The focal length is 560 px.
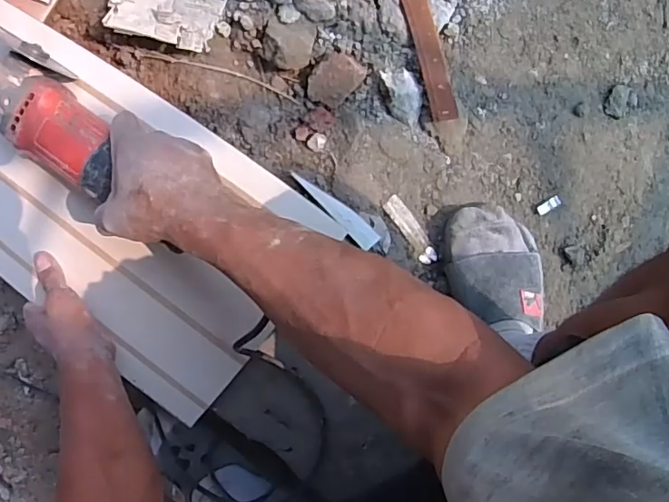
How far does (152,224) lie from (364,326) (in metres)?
0.169

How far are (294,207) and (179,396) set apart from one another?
0.215 meters

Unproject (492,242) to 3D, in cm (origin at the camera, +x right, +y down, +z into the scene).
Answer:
(17.2, -0.9, 58.4)

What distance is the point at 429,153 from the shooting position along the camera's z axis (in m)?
0.588

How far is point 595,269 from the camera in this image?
615 millimetres

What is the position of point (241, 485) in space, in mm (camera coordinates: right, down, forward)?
(-88, 253, 564)

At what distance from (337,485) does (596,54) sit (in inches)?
21.64

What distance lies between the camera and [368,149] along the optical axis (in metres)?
0.579

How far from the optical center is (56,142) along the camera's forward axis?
41.0 centimetres

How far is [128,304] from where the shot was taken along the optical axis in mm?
506

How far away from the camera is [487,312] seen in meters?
0.562

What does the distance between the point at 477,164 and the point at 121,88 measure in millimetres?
377

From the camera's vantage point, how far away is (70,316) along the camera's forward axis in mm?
453

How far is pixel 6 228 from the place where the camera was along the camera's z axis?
49.1 centimetres

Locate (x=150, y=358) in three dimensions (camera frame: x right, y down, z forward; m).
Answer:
(-0.176, 0.106, 0.515)

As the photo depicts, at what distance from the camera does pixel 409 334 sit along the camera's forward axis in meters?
0.286
